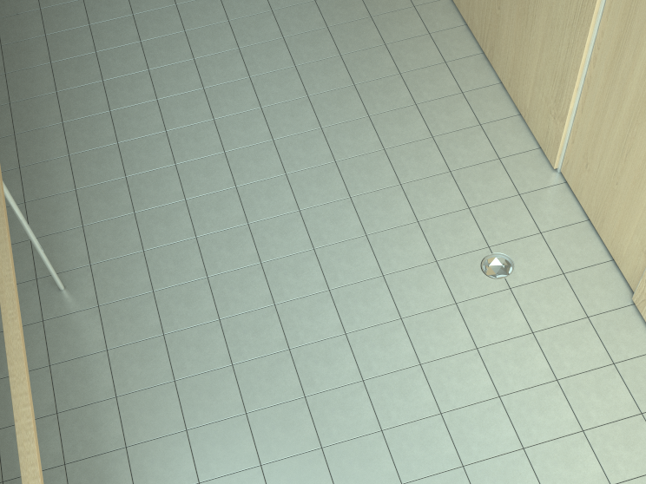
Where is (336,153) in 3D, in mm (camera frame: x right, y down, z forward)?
(88, -522, 5098)

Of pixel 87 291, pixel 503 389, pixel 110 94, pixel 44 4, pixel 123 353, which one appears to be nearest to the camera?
pixel 503 389

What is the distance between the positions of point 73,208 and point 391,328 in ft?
7.15

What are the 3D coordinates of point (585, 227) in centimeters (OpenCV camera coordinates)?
(154, -8, 454)

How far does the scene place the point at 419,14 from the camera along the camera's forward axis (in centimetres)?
600

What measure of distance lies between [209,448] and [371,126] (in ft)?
8.18

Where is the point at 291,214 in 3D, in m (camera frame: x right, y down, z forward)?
(-0.19, -0.15, 4.77)

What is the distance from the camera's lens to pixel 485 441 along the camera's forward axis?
361cm

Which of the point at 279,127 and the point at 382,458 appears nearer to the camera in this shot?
the point at 382,458

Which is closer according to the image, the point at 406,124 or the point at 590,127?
the point at 590,127

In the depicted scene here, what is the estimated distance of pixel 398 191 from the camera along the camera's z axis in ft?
15.9

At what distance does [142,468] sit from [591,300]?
8.53 feet

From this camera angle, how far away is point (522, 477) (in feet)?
11.3

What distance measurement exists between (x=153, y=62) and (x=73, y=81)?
1.85 ft

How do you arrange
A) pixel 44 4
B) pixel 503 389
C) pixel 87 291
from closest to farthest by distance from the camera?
pixel 503 389
pixel 87 291
pixel 44 4

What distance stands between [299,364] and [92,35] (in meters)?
3.29

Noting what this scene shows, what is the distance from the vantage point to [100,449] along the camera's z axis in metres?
3.73

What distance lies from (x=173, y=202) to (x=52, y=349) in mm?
1222

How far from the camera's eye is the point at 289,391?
3897mm

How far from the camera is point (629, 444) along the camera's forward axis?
3.54m

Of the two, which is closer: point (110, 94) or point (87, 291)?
point (87, 291)

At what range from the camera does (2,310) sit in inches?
129

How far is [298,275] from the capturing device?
444 cm
